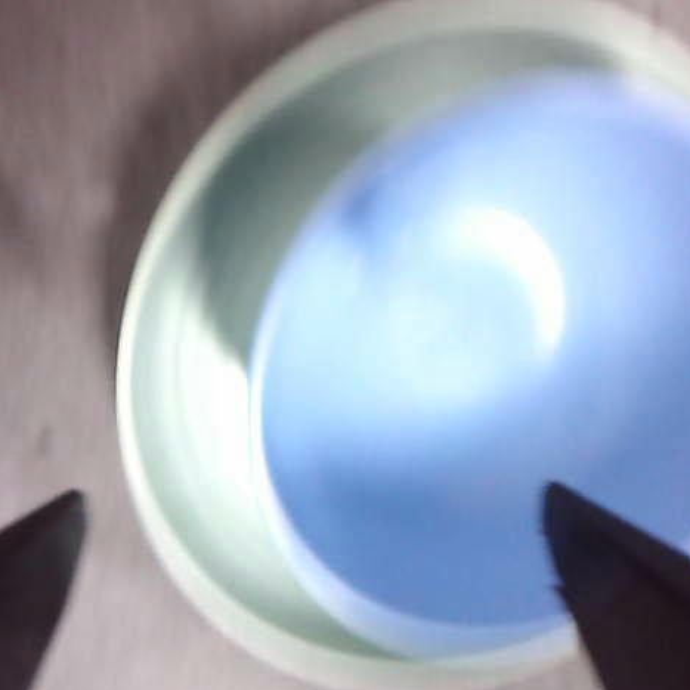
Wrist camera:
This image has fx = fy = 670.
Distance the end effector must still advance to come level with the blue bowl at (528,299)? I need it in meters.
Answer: 0.10
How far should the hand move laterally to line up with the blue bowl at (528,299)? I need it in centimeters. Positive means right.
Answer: +6
